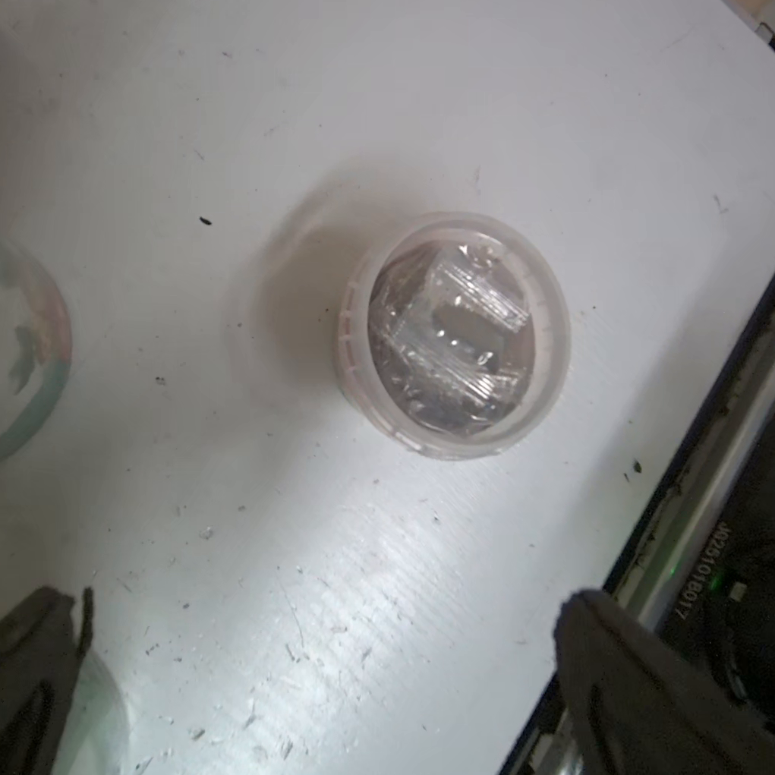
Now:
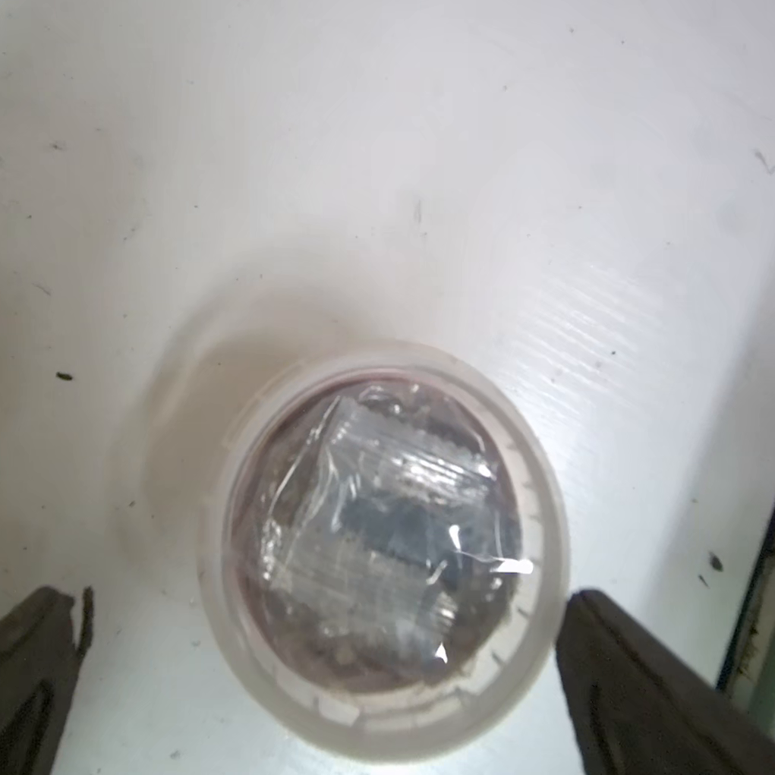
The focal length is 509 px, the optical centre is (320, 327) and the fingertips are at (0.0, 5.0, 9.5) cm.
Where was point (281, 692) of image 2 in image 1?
[375, 416]
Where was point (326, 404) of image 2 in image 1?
[430, 249]
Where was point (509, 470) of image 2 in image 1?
[534, 319]
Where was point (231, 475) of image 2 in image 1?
[373, 275]
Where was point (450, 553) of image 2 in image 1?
[494, 352]
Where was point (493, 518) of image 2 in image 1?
[521, 343]
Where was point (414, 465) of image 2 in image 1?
[480, 296]
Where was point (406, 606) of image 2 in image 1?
[463, 377]
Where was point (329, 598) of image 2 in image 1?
[418, 361]
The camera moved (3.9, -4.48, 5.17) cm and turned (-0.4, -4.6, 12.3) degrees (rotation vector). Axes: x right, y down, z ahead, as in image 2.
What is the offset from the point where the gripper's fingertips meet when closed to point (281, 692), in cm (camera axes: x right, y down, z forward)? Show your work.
Same point in image 1: (375, 416)
Lens distortion: small
With the camera's turn undone = (375, 416) rotated by (0.4, 4.6, -12.3) degrees = (434, 395)
Disparity in y = 395 − 692 = -297 px
Pixels from centre = 395 − 327 = 68 px
Depth = (focal length × move down − pixels from centre × move ahead) ÷ disparity = (509 × (-4.48) − 68 × 5.17) ÷ (-297) = (-2280.32 − 351.56) ÷ (-297) = -2631.88 ÷ (-297) = 8.9 cm
Right of the camera ≈ -0.7 cm
Down from the camera ≈ 6.0 cm
Offset = (right, down, depth) − fingertips = (-0.7, 6.0, 8.9) − (0.0, 5.0, 9.5) = (-0.7, 1.0, -0.6) cm
Between the fingers? yes
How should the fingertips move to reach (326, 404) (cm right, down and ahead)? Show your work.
Same point in image 1: (430, 249)
Lens distortion: small
With the camera's turn undone = (430, 249) rotated by (0.4, 4.6, -12.3) degrees = (453, 217)
Disparity in y = 217 − 404 = -187 px
Pixels from centre = 217 − 327 = -110 px
Depth = (focal length × move down − pixels from centre × move ahead) ÷ disparity = (509 × (-4.48) − (-110) × 5.17) ÷ (-187) = (-2280.32 − (-568.7)) ÷ (-187) = -1711.62 ÷ (-187) = 9.2 cm
Right of the camera = (x − centre x) × depth ÷ focal length = (326 − 320) × 9.2 ÷ 509 = 0.1 cm
Down from the camera = (y − centre y) × depth ÷ focal length = (404 − 327) × 9.2 ÷ 509 = 1.4 cm
Offset = (right, down, depth) − fingertips = (0.1, 1.4, 9.2) − (0.0, 5.0, 9.5) = (0.1, -3.6, -0.3) cm
Between the fingers? no
